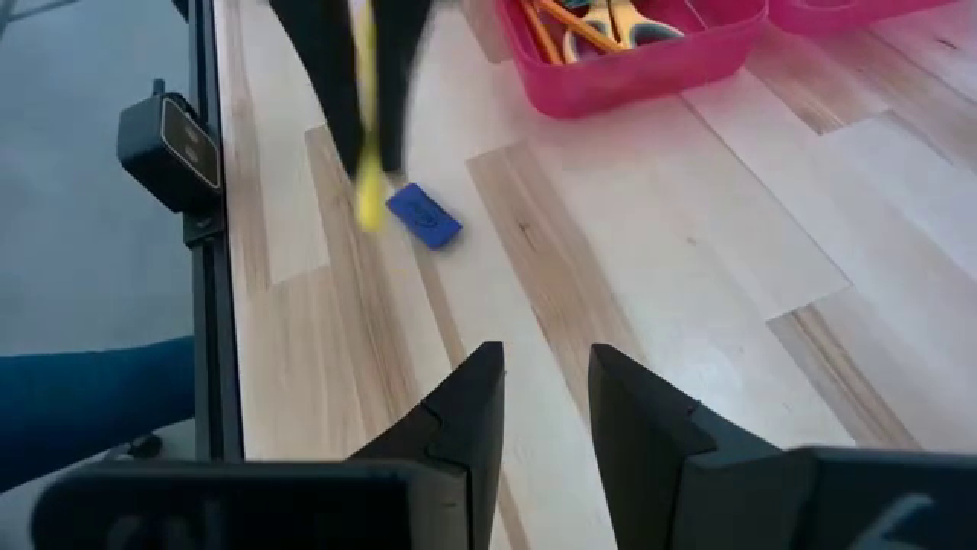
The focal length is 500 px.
Width-wise, the small blue eraser at (425, 219) comes in at 2.1 cm.
The distance between the camera and the orange pencil at (596, 37) comes out to 29.5 cm.
